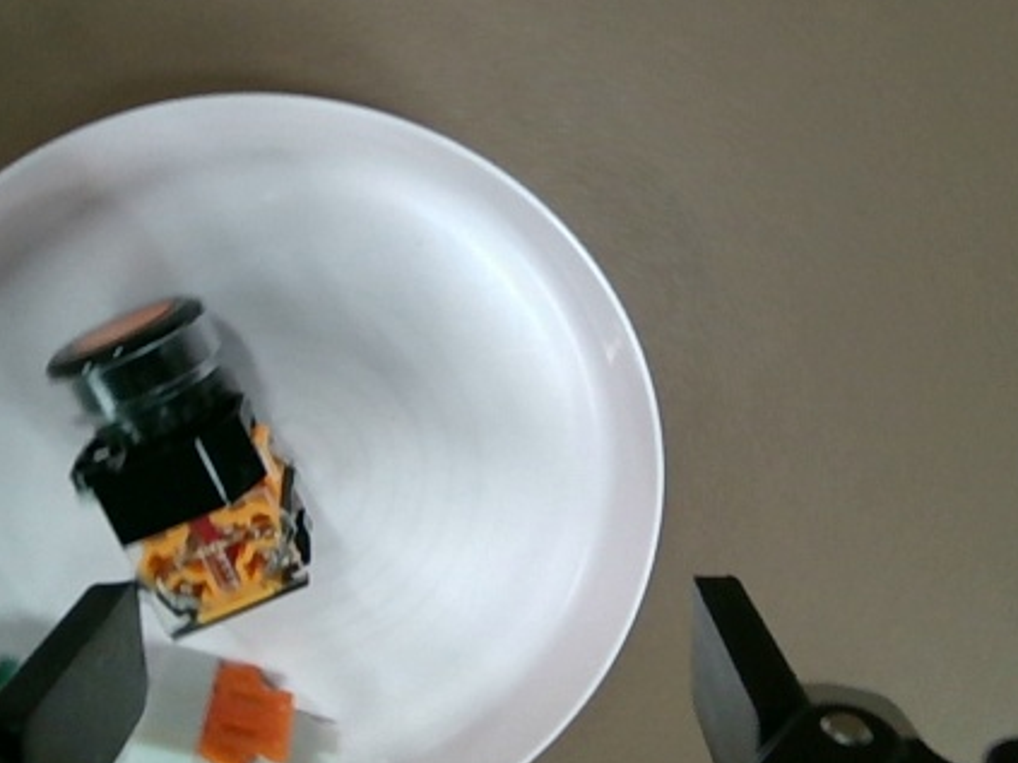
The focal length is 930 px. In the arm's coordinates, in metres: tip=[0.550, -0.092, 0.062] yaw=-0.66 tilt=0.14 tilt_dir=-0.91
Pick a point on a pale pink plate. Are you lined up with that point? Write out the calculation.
Pale pink plate: pixel (427, 376)
Going straight down, the gripper lands at: (394, 460)
Error right in the image: about 0.009 m
Error up in the image: about 0.021 m
Image right, in the arm's axes = (cos(yaw), sin(yaw)) = (cos(-0.66), sin(-0.66)) = (0.790, -0.613)
Image up, in the arm's axes = (-sin(yaw), cos(yaw)) = (0.613, 0.790)
Move = error right * image right + error up * image up = 0.009 * (0.790, -0.613) + 0.021 * (0.613, 0.790) = (0.020, 0.011) m
New position = tip + move = (0.550, -0.092) + (0.020, 0.011) = (0.570, -0.081) m
Length of the move = sqrt(0.020^2 + 0.011^2) = 0.023 m
Lined up (within 0.02 m)? 0.023 >= 0.02, so no
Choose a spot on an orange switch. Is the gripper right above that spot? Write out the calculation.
Orange switch: pixel (174, 446)
Going straight down, the gripper lands at: (394, 460)
Error right in the image: about -0.046 m
Error up in the image: about 0.016 m
Image right, in the arm's axes = (cos(yaw), sin(yaw)) = (cos(-0.66), sin(-0.66)) = (0.790, -0.613)
Image up, in the arm's axes = (-sin(yaw), cos(yaw)) = (0.613, 0.790)
Move = error right * image right + error up * image up = -0.046 * (0.790, -0.613) + 0.016 * (0.613, 0.790) = (-0.027, 0.041) m
New position = tip + move = (0.550, -0.092) + (-0.027, 0.041) = (0.523, -0.051) m
Length of the move = sqrt((-0.027)^2 + 0.041^2) = 0.049 m
Lined up (within 0.02 m)? 0.049 >= 0.02, so no
